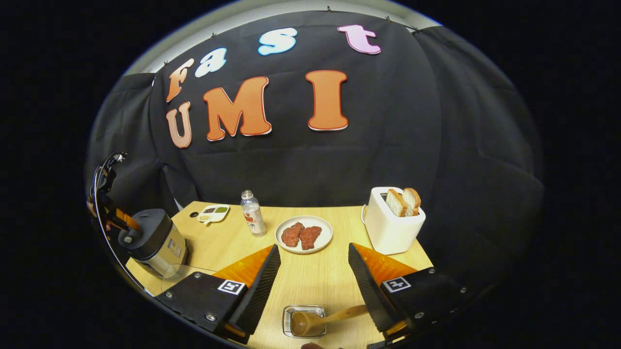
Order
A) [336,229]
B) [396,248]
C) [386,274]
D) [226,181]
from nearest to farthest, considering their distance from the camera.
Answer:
[386,274] → [396,248] → [336,229] → [226,181]

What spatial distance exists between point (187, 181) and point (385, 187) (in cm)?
114.5

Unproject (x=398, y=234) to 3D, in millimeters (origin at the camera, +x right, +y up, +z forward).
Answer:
(225, -166, 333)

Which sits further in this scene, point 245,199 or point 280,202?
point 280,202

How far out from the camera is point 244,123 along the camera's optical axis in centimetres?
60.5

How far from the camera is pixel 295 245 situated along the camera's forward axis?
1.505 ft

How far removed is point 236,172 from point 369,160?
0.638m

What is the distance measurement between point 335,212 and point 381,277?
587mm

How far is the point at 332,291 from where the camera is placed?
28.6cm

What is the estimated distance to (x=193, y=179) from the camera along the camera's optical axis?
2.620ft

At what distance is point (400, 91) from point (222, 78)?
0.818m

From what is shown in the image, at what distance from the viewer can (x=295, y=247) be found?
1.495 feet

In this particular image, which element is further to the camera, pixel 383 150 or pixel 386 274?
pixel 383 150

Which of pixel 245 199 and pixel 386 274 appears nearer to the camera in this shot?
pixel 386 274

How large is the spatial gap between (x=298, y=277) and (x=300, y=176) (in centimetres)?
47.2

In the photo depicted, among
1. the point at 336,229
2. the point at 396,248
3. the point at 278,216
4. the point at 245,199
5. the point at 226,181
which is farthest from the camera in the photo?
the point at 226,181

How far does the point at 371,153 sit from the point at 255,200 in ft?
1.641

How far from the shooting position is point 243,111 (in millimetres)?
580

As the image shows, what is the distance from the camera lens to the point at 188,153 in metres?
0.712

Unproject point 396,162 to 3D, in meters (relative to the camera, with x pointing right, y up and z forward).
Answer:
(0.381, 0.078, 0.620)

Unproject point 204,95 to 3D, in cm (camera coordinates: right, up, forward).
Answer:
(-55.2, 48.3, 54.6)

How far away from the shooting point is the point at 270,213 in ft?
2.244

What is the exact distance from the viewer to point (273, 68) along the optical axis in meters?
0.491
